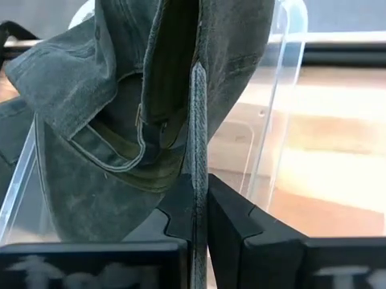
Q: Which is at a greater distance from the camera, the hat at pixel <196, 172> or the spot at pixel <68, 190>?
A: the spot at pixel <68, 190>
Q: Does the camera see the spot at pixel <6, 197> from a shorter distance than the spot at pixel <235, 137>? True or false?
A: true
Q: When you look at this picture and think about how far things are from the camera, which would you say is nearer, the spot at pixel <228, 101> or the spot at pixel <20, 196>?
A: the spot at pixel <228, 101>
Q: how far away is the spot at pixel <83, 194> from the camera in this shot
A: 7.3 in
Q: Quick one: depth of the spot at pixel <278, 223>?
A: 2.6 in
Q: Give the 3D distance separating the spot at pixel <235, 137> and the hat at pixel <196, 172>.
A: 8.5 in
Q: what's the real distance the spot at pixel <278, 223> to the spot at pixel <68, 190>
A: 6.5 in
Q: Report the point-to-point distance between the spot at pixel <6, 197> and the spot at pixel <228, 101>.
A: 7.4 in
